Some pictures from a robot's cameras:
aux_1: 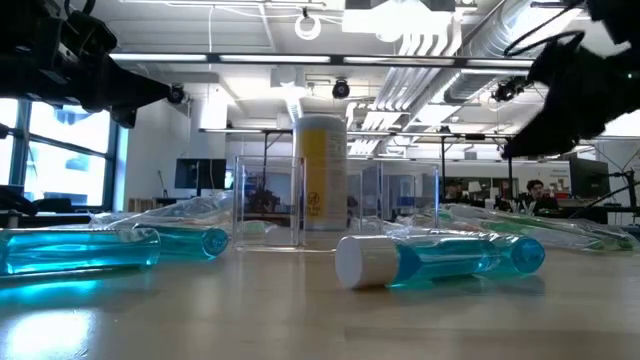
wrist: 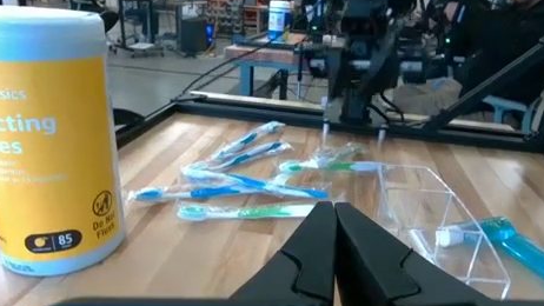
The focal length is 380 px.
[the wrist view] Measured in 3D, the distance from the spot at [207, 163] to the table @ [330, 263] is 0.48 m.
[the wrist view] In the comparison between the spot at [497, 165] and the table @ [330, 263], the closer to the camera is the table @ [330, 263].
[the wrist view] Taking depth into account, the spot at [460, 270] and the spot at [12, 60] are 0.41 m apart.
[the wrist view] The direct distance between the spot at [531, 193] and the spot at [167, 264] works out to 0.51 m.
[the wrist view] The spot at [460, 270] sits 0.35 m from the camera.
